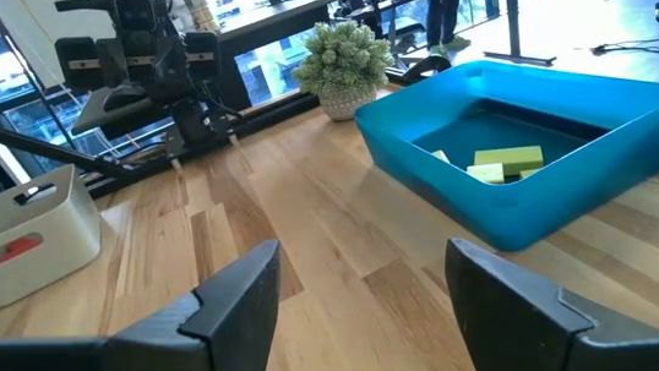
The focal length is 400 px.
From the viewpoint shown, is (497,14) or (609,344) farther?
(497,14)

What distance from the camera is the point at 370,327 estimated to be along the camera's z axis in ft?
0.927

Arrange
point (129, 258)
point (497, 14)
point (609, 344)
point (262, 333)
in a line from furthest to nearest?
point (497, 14) → point (129, 258) → point (262, 333) → point (609, 344)

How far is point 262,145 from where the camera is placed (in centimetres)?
66.1

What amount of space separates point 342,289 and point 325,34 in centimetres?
40.8

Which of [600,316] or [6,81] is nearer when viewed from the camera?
[600,316]

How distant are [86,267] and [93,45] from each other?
0.891 feet

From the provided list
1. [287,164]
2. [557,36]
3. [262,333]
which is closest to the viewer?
[262,333]

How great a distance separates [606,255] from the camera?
277mm

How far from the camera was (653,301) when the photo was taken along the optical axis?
0.240 meters

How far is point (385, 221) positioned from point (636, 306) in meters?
0.202

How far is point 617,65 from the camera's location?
2546 mm

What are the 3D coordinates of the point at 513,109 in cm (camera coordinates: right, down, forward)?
(22.2, -9.2, 47.8)

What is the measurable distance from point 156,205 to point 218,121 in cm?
21.4

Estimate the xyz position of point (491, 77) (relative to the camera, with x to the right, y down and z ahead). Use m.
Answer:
(0.204, -0.135, 0.498)

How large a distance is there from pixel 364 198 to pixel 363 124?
0.086m

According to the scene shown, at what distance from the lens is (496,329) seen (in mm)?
80

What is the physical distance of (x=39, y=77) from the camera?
2.858m

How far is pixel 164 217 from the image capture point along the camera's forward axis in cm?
53.3

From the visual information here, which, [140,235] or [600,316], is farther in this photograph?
[140,235]

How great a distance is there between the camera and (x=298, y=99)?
0.774 metres

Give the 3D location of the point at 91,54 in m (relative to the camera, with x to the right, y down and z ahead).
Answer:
(-0.295, -0.162, 0.489)

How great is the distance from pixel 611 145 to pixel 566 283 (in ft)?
0.346
